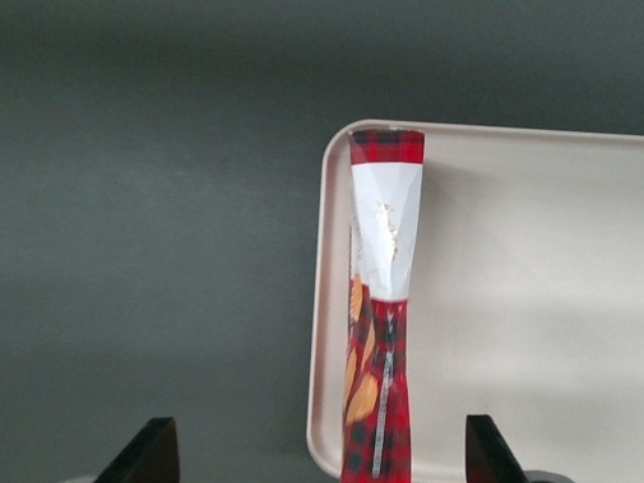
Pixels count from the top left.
1. please estimate depth for the spot at pixel (83, 288)
about 0.396 metres
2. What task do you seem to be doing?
Picking up or placing a package at a tray
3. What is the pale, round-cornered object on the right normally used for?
It is a tray, normally used for holding or carrying things.
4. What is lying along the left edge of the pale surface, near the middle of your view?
It is a narrow package with a red and black plaid pattern and a white section.
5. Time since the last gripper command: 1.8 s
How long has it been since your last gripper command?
1.8 seconds
